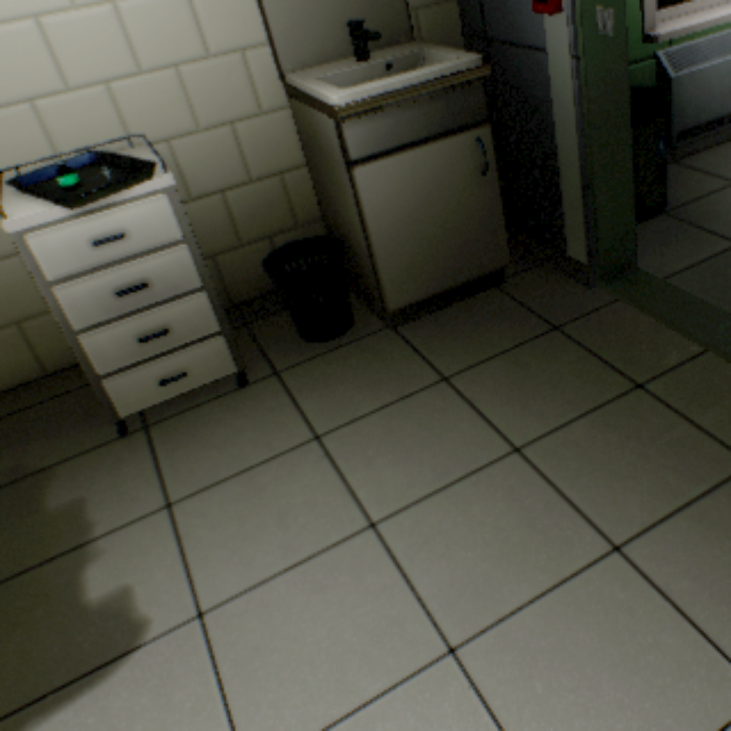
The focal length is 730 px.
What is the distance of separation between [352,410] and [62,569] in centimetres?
98

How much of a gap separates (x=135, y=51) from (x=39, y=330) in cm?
113

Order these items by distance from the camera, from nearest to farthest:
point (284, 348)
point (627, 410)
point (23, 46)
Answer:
point (627, 410)
point (23, 46)
point (284, 348)

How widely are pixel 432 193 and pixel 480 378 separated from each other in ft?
2.46

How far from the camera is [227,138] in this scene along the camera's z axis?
3034 mm

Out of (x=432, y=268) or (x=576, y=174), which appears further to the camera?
(x=432, y=268)

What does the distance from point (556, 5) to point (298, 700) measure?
2252 millimetres

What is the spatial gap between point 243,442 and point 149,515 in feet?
1.23

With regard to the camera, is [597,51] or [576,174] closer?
[597,51]

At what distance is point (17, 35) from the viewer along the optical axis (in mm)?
2662

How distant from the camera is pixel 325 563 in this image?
212cm

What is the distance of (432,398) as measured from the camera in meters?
2.62

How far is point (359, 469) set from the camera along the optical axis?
7.90 ft

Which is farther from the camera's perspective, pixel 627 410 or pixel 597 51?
pixel 597 51

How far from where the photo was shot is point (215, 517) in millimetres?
2405

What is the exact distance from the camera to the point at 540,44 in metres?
2.63

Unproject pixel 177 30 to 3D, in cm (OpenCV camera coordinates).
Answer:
(-66, -124, 280)

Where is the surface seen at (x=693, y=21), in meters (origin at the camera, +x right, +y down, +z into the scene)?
(1.71, -1.80, 3.48)

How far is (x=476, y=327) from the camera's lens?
115 inches

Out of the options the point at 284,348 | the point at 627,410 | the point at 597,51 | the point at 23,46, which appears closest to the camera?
the point at 627,410

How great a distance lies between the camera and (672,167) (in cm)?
381

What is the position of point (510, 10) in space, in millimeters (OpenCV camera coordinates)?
(572, -1387, 2720)

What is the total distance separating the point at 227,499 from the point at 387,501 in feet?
1.75
